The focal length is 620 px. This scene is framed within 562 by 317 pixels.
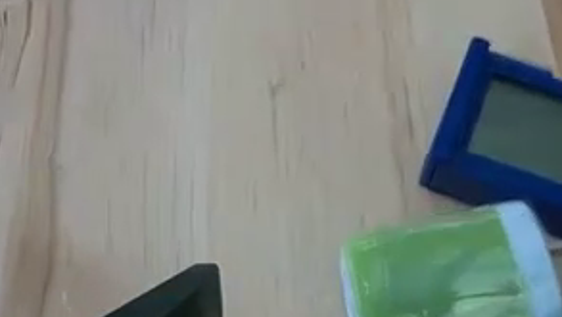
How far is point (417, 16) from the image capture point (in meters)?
0.166

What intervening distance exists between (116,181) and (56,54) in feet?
0.135

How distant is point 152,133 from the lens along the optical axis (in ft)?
0.500

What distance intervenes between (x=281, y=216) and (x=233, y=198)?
1.2 cm

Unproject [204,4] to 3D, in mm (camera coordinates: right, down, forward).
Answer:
(-20, -41, 171)

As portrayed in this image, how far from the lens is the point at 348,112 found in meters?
0.153

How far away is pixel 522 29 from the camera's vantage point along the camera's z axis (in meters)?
0.162

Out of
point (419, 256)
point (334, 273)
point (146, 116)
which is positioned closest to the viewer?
point (419, 256)

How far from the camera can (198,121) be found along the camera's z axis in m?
0.153

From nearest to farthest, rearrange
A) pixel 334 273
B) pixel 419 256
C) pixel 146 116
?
pixel 419 256 < pixel 334 273 < pixel 146 116

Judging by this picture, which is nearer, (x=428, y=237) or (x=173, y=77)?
(x=428, y=237)

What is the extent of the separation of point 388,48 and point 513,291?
0.261 ft

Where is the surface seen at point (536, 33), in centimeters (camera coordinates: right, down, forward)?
(6.8, -3.3, 16.1)

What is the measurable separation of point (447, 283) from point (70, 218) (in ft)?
0.281

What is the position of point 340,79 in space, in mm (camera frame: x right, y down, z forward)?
(15, -20, 157)

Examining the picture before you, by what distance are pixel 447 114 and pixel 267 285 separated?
0.054 meters

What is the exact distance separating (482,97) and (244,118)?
2.22 inches

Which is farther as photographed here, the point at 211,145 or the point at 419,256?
the point at 211,145

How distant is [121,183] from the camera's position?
0.147m

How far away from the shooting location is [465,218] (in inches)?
4.40

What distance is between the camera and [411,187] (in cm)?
14.2

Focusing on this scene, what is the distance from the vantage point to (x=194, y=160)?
148mm
